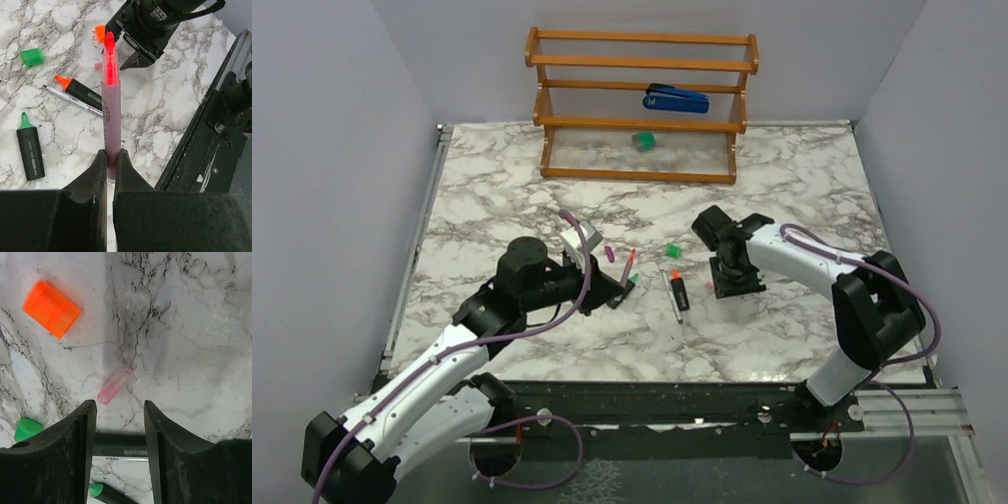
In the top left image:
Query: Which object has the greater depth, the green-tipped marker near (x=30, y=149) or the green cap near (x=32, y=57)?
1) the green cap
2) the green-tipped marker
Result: 1
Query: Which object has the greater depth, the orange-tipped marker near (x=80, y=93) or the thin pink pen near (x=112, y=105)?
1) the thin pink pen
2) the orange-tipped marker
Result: 2
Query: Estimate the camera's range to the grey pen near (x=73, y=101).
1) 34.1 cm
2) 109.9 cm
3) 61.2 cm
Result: 1
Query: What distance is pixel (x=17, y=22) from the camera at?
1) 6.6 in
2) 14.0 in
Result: 2
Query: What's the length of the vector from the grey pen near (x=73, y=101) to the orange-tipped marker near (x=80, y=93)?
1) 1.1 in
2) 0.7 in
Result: 2
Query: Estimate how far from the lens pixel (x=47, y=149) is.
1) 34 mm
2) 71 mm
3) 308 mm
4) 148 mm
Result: 3
